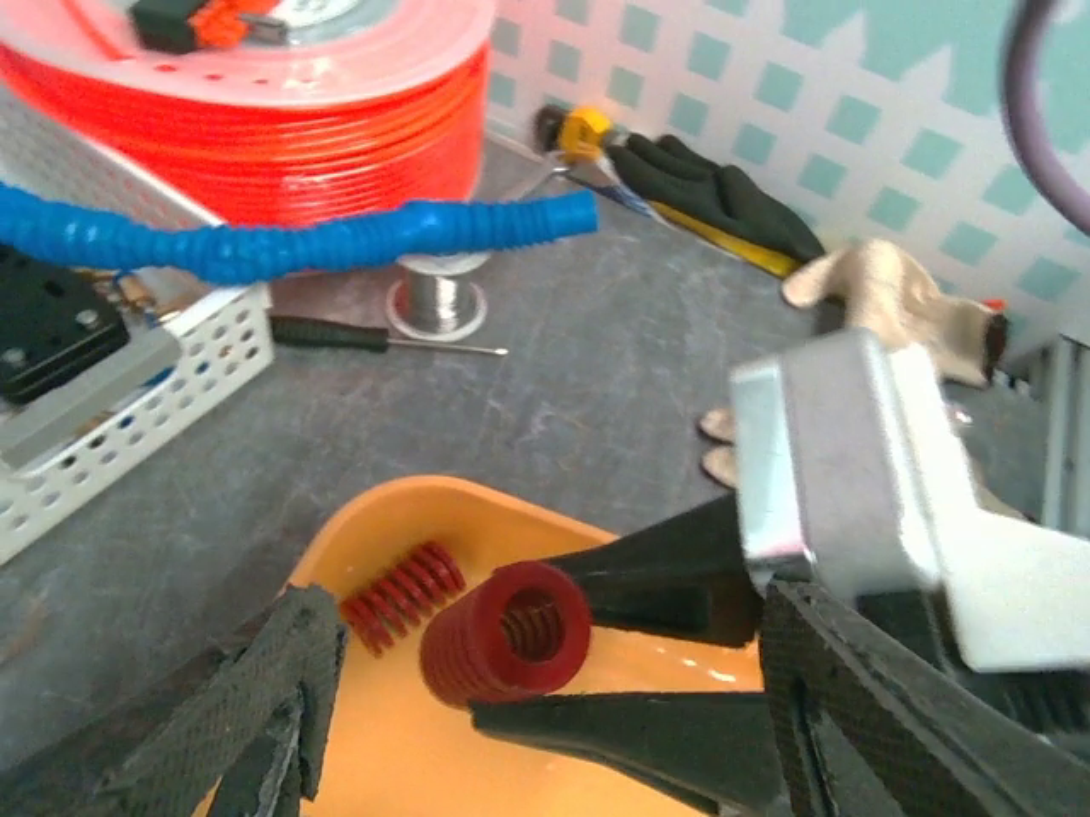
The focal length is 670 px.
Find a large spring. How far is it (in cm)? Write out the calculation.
Pixel: (508, 642)
Opposite edges: (492, 577), (518, 699)
Size in pixels = √((518 - 492)² + (699 - 577)²) = 125 px
Physical size ≈ 2.7 cm
Depth = focal length · physical size / size in pixels = 670 · 2.7 / 125 = 14.5 cm
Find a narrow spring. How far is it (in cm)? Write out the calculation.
Pixel: (426, 579)
Opposite edges: (357, 632), (453, 560)
Size in pixels = √((453 - 357)² + (632 - 560)²) = 120 px
Physical size ≈ 5.3 cm
Depth = focal length · physical size / size in pixels = 670 · 5.3 / 120 = 29.6 cm
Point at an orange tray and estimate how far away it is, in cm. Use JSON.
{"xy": [406, 756], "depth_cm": 28.6}
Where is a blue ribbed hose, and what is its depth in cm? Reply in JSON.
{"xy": [51, 230], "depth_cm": 29.8}
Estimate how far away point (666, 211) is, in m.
0.537
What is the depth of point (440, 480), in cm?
29.2
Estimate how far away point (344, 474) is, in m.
0.363
